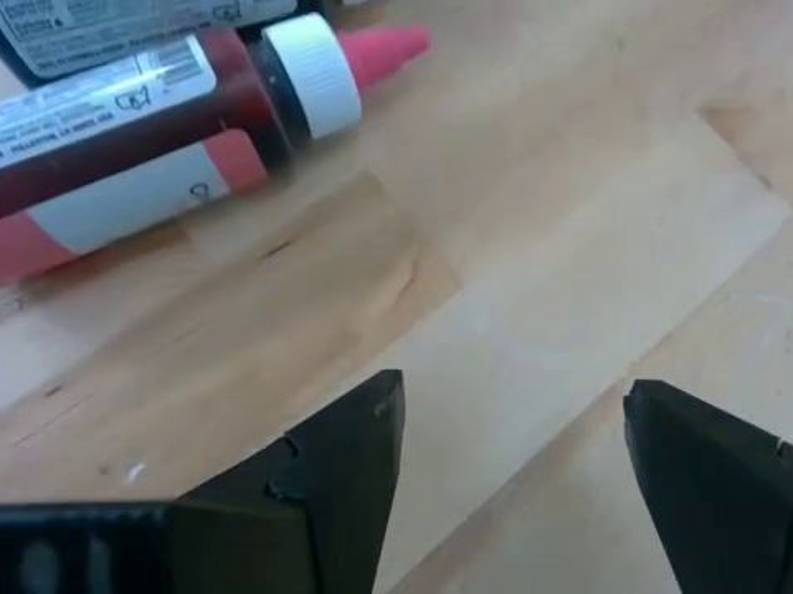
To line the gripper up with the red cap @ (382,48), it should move 3.2 cm left and 7.0 cm up.
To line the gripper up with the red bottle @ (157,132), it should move 7.5 cm left and 5.1 cm up.
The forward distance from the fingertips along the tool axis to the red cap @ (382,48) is 5.2 cm.
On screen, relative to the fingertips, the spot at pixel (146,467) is lower.
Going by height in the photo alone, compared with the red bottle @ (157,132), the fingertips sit lower.
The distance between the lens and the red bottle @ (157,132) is 11.1 cm.
